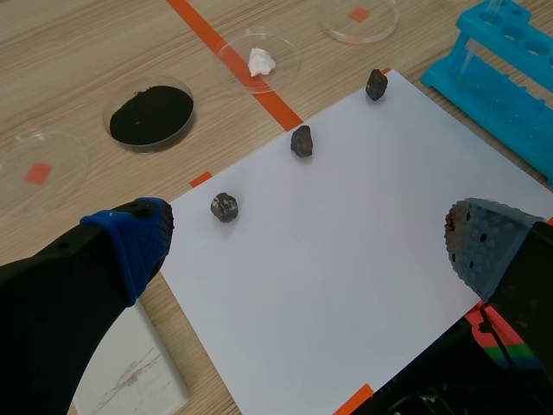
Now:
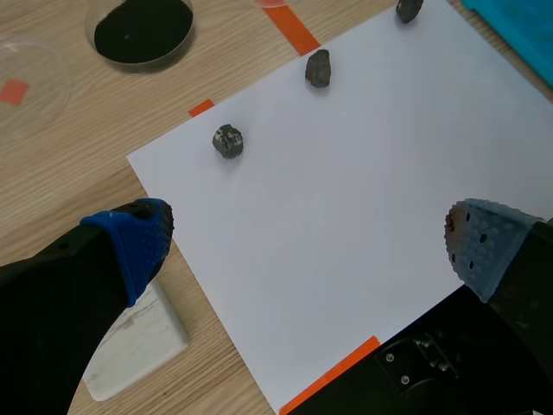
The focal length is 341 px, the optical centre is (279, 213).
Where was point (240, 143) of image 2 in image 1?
[235, 208]
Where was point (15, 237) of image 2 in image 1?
hidden
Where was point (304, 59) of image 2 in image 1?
[289, 134]
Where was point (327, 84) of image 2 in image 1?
[310, 154]
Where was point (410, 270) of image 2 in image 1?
[397, 317]
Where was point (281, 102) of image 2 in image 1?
[270, 171]
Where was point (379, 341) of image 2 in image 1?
[372, 389]
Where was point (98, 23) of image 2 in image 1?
[114, 113]
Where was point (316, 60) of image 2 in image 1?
[299, 135]
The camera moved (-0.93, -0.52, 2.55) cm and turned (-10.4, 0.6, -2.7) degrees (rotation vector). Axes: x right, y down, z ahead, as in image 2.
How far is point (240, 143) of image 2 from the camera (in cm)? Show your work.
In image 1: (235, 208)
Lens distortion: small
With the camera's turn undone = (235, 208) rotated by (10.4, -0.6, 2.7) degrees = (232, 143)
Shift in x = 232 − 240 = -8 px, too small to triangulate
Estimated depth ≈ 24.1 cm
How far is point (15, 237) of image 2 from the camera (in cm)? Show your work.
In image 1: hidden, so can't triangulate
Estimated depth ≈ 23.6 cm
